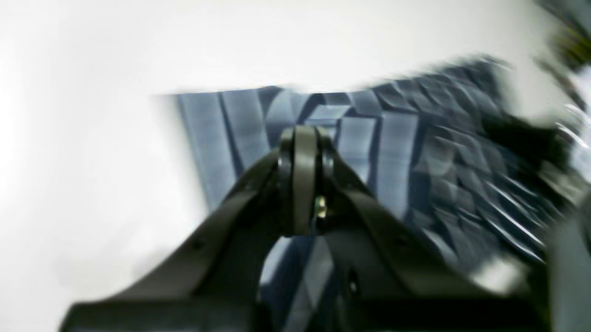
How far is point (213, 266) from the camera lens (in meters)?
0.056

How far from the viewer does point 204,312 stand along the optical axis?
3.9 cm

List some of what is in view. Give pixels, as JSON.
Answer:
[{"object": "striped cloth", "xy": [396, 151]}]

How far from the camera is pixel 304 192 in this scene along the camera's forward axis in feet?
0.323
